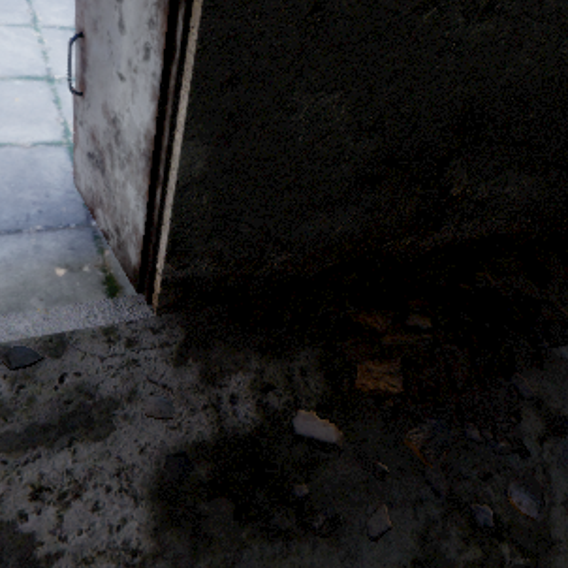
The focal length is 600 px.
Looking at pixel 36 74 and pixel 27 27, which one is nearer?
pixel 36 74

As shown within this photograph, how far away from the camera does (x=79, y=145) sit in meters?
4.18

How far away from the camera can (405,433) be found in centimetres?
375

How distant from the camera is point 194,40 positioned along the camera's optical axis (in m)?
2.57

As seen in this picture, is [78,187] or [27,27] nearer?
[78,187]

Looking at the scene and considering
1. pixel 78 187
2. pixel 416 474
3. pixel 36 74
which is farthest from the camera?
pixel 36 74

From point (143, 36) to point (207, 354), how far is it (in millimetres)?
1895

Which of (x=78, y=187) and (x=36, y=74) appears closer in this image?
(x=78, y=187)

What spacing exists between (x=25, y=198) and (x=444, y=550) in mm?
3636

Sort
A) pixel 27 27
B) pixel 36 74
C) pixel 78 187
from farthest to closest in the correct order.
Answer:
pixel 27 27, pixel 36 74, pixel 78 187

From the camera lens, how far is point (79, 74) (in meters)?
3.79

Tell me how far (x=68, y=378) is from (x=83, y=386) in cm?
10

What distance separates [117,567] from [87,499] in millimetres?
358

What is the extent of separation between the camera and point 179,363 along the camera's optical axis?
3.72 metres

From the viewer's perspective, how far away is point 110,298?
405cm

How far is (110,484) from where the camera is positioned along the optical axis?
316 centimetres

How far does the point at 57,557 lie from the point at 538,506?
8.63 feet

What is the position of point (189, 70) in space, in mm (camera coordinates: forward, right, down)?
(2689, -429, -980)

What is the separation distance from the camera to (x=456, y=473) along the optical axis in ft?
12.0

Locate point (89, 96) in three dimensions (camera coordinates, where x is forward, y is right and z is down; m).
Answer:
(3.76, -1.22, -1.19)

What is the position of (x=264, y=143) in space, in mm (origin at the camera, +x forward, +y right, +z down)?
(3150, -100, -753)

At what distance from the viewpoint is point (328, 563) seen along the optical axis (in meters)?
3.14

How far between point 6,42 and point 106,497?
471 centimetres
